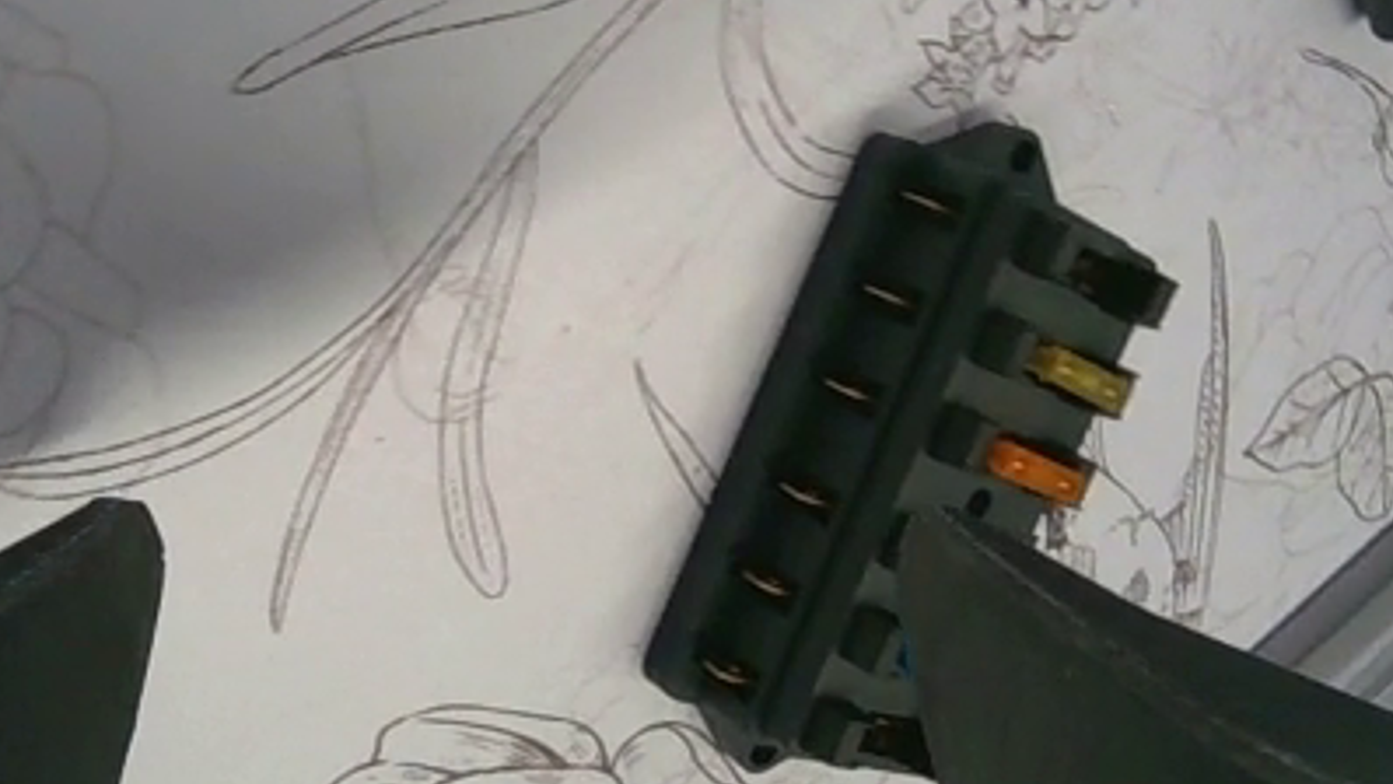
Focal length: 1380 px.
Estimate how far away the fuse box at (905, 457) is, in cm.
21.7
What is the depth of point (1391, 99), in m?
0.278
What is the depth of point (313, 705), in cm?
19.3
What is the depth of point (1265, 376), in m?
0.284
